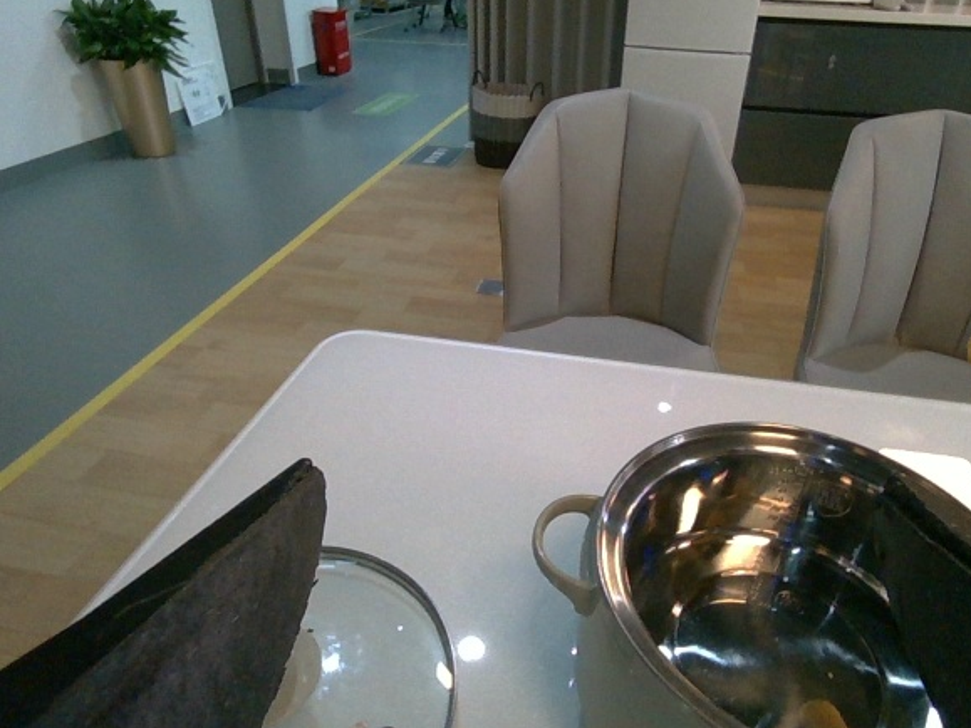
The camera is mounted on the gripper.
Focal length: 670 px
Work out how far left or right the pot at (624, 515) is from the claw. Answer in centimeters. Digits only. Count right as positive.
4.5
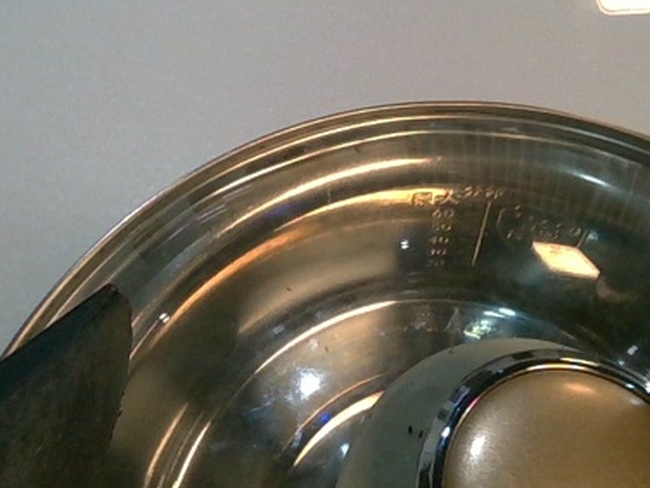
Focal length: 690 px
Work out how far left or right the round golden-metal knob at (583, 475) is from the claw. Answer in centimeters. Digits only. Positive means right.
2.3
